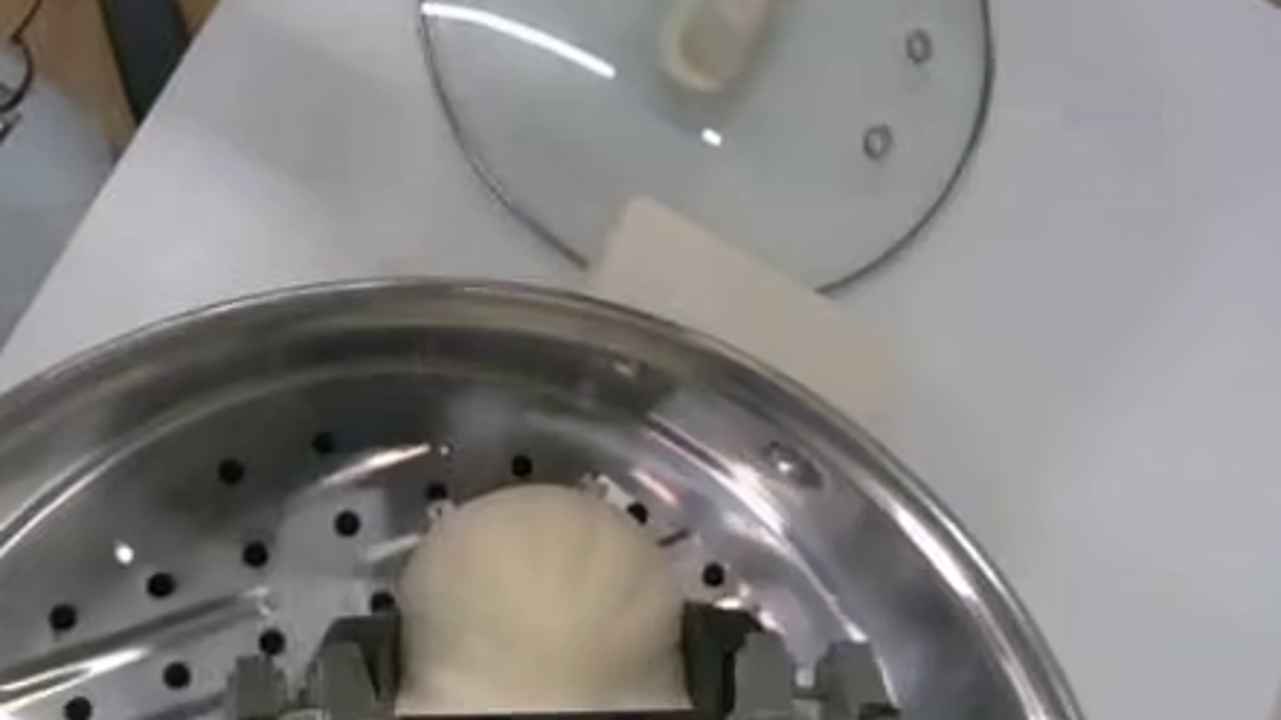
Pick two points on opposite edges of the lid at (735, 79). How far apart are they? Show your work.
Real span ~ 26.7 cm
Opposite edges: (434, 79), (986, 79)
Apparent span = 986 - 434 = 552 px
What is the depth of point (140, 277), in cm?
39.8
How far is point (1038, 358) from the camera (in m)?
0.457
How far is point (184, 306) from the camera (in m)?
0.399
